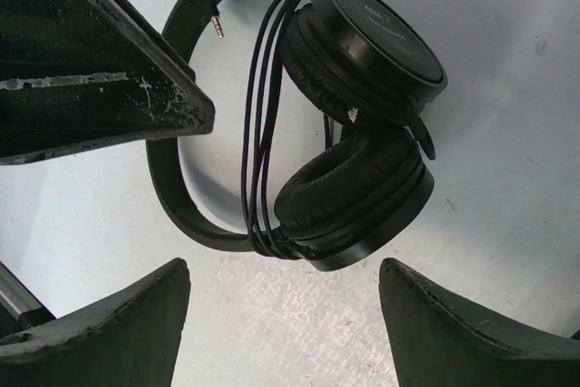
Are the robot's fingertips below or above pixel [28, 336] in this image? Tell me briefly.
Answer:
In the image, the robot's fingertips are above pixel [28, 336].
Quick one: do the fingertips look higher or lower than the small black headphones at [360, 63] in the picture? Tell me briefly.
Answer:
The fingertips are lower in the picture.
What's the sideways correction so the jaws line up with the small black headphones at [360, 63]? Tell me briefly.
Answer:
1.1 in to the right, approximately.
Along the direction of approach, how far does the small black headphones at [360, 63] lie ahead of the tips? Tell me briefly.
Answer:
Something like 2.1 in.
